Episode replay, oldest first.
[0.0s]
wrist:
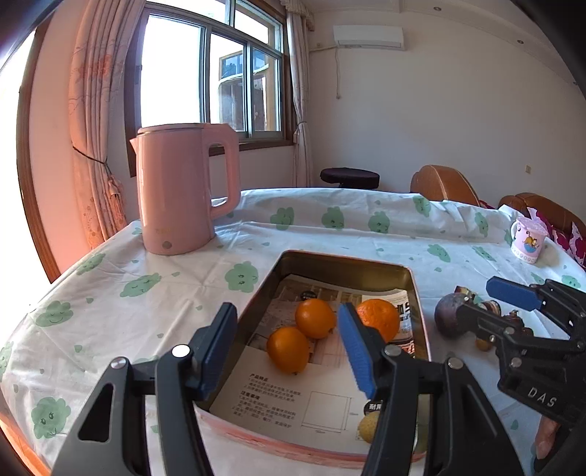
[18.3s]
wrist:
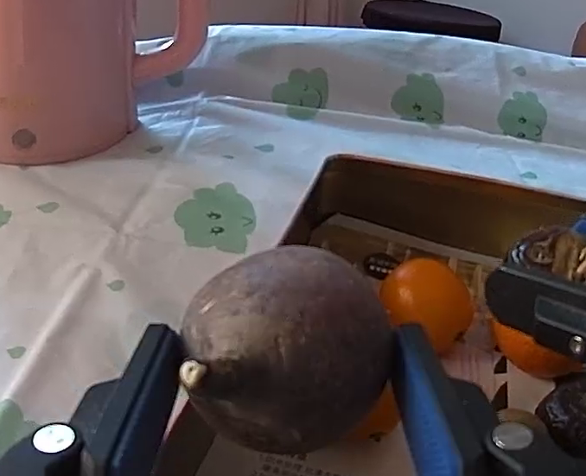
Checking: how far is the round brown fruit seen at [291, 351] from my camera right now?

Somewhere near 0.101 metres.

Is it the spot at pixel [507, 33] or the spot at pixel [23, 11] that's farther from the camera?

The farther one is the spot at pixel [507, 33].

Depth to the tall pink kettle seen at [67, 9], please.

The depth is 0.296 metres.

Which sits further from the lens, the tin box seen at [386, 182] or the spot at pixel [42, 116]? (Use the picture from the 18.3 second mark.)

The spot at pixel [42, 116], by depth.

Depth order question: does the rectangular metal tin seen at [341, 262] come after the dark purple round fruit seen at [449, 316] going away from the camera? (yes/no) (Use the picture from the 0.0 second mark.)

yes

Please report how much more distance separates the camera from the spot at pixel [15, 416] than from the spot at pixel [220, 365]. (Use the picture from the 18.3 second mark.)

The spot at pixel [15, 416] is 0.061 metres farther back.

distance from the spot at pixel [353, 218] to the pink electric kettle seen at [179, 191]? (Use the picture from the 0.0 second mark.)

That's roughly 0.315 metres.

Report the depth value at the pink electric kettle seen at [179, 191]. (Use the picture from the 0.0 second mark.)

The pink electric kettle seen at [179, 191] sits about 0.318 metres away.

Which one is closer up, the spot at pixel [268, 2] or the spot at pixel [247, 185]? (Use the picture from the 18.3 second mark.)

The spot at pixel [247, 185], it seems.

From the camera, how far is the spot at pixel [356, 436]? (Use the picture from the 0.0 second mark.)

It's 0.112 metres away.

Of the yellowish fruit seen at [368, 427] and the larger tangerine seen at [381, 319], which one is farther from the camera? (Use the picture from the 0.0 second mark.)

Farther: the larger tangerine

